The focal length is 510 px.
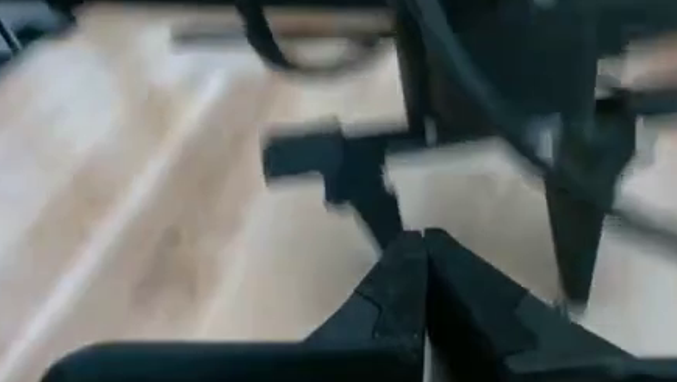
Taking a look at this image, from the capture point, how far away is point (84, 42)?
467 mm

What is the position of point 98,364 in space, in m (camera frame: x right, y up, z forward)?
(-0.016, -0.012, 0.036)

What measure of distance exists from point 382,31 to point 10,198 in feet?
0.971

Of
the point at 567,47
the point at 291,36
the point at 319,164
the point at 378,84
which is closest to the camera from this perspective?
the point at 567,47

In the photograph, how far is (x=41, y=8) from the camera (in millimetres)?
514

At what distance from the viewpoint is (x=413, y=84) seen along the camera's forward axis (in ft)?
0.701

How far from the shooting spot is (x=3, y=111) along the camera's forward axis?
0.407 metres

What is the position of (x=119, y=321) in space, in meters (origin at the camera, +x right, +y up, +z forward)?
(-0.110, -0.065, 0.265)

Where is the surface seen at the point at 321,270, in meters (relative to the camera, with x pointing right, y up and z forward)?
(-0.008, -0.041, 0.269)

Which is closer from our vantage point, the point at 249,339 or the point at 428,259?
the point at 428,259

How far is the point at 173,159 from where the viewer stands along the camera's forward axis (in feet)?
1.128

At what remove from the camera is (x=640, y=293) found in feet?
0.769

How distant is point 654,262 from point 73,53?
0.475 m

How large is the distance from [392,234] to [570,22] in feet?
0.373

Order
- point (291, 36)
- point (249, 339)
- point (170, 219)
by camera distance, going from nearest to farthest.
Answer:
point (249, 339) → point (170, 219) → point (291, 36)

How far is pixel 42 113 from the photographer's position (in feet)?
1.311

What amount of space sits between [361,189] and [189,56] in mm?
273

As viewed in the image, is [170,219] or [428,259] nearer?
[428,259]

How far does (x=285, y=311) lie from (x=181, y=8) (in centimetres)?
35.5

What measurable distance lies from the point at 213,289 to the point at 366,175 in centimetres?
10.9

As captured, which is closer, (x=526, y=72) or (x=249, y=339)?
(x=526, y=72)

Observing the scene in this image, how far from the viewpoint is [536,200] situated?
281 mm

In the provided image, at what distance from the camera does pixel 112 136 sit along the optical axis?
0.369 meters
